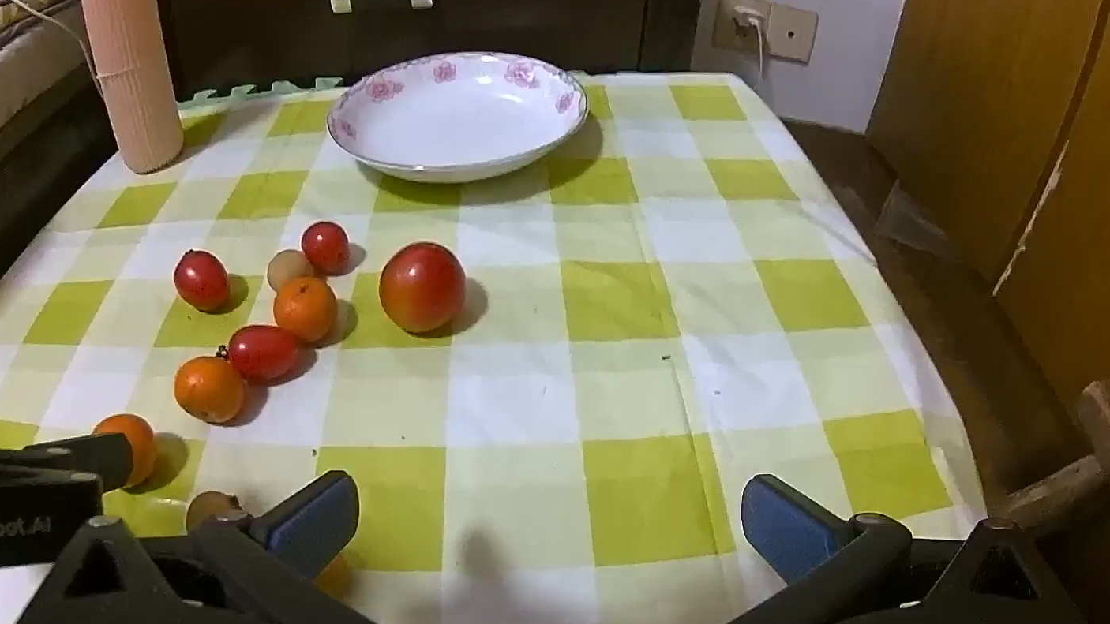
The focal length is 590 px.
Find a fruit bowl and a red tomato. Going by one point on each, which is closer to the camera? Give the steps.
Fruit bowl: at (472, 116), depth: about 42.0 cm
Red tomato: at (424, 280), depth: about 26.2 cm
Depths: 26.2 < 42.0
Answer: red tomato
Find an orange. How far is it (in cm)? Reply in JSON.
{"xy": [305, 308], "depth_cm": 26.1}
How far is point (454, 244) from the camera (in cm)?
33.0
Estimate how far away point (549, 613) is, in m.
0.194
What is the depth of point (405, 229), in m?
0.339
